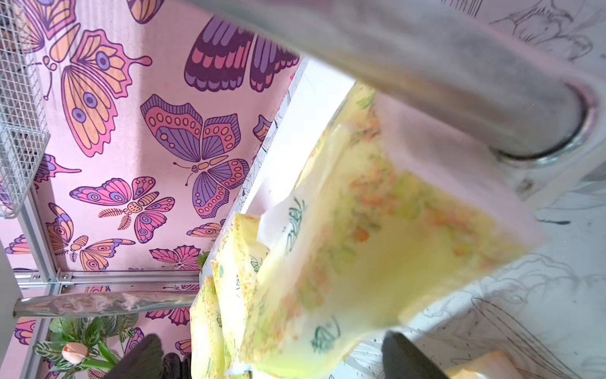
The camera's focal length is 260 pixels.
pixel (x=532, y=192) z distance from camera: 10.8 centimeters.
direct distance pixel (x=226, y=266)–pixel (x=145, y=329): 63.5 centimeters.
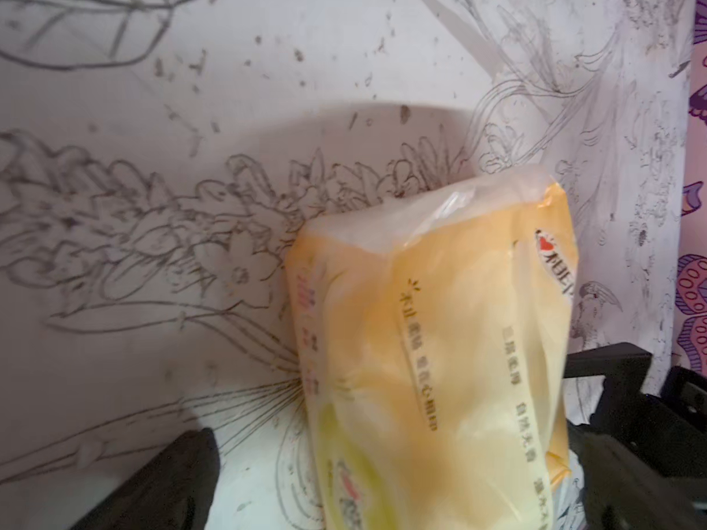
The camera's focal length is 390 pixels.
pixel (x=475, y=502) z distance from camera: 9.4 centimeters.
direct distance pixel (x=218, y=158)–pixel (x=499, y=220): 7.1 centimeters.
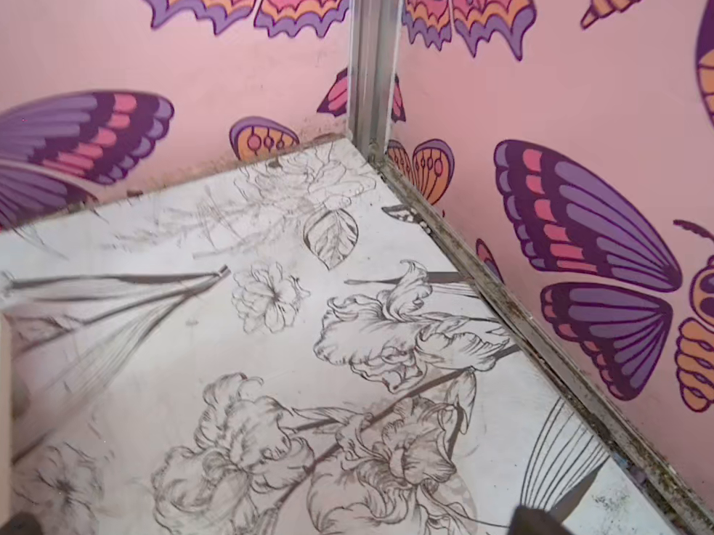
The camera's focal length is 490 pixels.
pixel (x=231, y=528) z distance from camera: 25.2 centimeters.
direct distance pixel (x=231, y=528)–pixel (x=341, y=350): 12.3 centimeters.
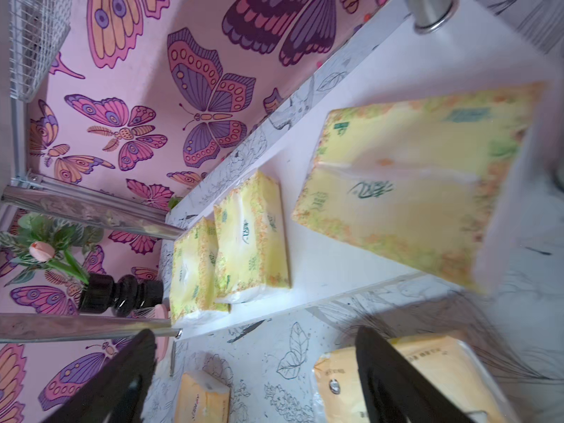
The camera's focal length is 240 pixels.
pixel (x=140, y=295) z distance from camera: 60.6 centimeters.
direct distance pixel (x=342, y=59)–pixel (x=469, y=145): 30.3 centimeters.
